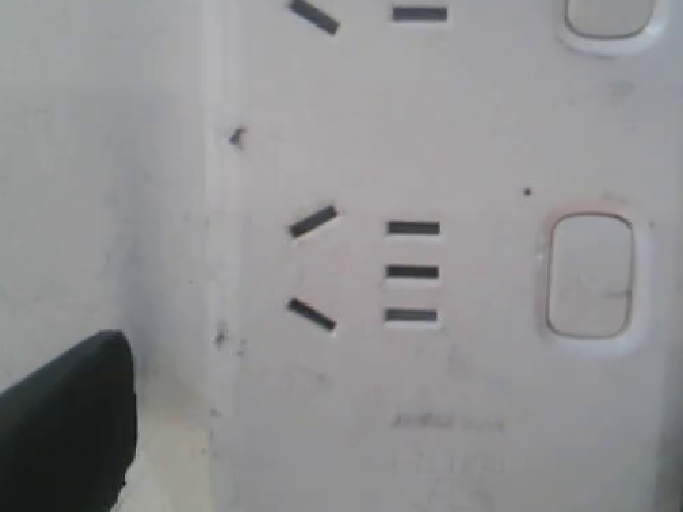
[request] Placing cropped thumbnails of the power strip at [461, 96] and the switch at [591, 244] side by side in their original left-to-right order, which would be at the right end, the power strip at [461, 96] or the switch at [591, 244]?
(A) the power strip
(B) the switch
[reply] B
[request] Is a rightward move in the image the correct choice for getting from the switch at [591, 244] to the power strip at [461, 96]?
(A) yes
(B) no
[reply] B
